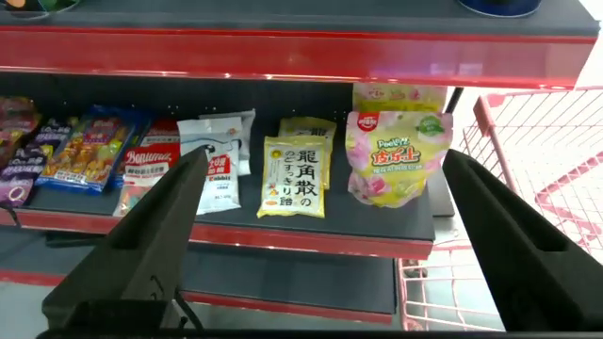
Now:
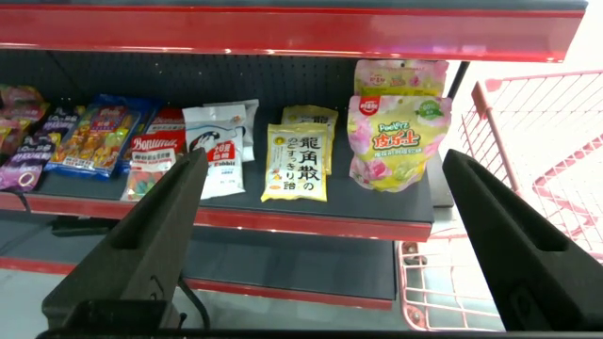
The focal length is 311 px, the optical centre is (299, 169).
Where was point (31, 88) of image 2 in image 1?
[24, 99]
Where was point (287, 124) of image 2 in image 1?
[284, 137]
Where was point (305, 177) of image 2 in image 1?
[302, 192]
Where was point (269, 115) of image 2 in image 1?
[266, 126]
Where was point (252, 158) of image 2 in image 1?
[248, 172]
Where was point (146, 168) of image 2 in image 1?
[139, 182]
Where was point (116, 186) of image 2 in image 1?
[108, 201]
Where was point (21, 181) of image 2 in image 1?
[11, 195]
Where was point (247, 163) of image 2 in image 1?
[243, 177]
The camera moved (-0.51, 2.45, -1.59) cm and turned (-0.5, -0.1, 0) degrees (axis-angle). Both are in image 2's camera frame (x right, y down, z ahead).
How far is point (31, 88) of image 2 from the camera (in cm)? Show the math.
In image 1: (24, 99)
Lens distortion: small
With the camera's turn undone = (24, 99) rotated by (0.5, 0.1, 0) degrees = (24, 96)
Disparity in y = 96 - 88 = 8 px, too small to triangulate
Depth by eye ≈ 83.0 cm
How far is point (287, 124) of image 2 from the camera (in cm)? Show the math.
In image 1: (284, 137)
Lens distortion: small
With the camera's turn undone = (284, 137) rotated by (0.5, 0.1, 0) degrees = (285, 134)
Disparity in y = 134 - 124 = 10 px
Pixels from centre = 134 - 169 = -35 px
Depth = (focal length × move down - pixels from centre × move ahead) / disparity = (311 × 2.45 - (-35) × (-1.59)) / 10 = (761.95 - 55.65) / 10 = 706.3 / 10 = 70.6 cm
